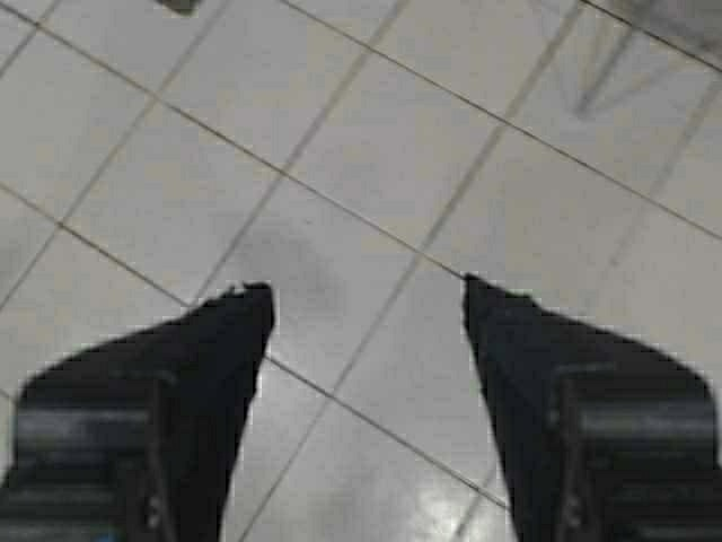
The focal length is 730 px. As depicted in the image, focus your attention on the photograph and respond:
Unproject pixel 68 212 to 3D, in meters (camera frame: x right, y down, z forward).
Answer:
(-0.577, -0.075, 1.288)

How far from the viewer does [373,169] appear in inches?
51.31

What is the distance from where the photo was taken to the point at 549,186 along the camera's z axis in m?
1.29

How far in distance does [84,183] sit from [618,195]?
958 millimetres

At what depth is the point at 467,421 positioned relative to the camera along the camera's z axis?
47.42 inches

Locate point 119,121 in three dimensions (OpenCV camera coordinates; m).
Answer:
(-0.501, -0.245, 1.326)

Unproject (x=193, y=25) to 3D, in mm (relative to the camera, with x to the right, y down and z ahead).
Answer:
(-376, -435, 1370)

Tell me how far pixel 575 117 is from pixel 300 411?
2.353 ft

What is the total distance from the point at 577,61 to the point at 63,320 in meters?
1.03

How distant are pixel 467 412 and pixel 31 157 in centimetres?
90.3

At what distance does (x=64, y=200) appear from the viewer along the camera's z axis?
1293 millimetres

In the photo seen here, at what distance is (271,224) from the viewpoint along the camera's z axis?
1281 mm

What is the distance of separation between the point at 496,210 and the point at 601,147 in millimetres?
228

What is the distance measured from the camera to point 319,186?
129.7 cm

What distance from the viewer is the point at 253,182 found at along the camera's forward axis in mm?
1299

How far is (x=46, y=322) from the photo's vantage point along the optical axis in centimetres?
124.5

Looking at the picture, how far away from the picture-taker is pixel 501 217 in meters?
1.28

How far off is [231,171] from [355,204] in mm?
233
